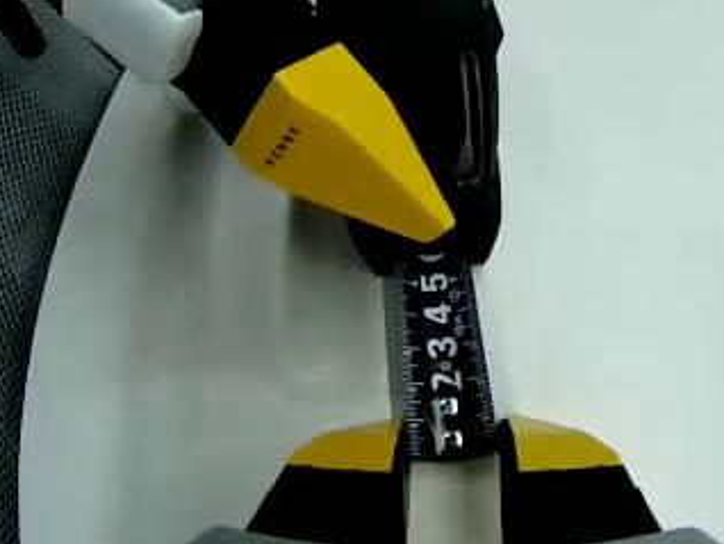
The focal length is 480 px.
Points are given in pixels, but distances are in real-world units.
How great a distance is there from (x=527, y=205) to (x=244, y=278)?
9.9 centimetres

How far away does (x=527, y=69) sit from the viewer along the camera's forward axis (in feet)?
0.601

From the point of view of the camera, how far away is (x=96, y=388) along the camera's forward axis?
0.155 m

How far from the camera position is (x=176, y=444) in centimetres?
14.1

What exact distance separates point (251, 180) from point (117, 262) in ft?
0.213

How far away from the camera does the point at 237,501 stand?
5.15 inches

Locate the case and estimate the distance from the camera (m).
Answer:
(431, 114), 0.107 m

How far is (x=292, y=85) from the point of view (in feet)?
0.279

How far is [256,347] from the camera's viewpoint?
5.97 inches

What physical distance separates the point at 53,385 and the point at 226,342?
0.265 ft

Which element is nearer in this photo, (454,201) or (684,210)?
(454,201)

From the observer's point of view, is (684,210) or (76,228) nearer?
(684,210)

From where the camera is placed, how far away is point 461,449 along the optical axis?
118mm

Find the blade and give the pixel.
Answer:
(435, 353)

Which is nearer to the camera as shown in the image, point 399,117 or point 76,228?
point 399,117

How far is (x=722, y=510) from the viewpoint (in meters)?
0.099

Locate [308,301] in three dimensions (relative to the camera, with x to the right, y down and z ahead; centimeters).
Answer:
(-1.7, 1.0, 15.5)

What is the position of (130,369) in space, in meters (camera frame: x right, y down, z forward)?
(-0.082, 0.037, 0.156)

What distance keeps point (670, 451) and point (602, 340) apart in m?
0.041
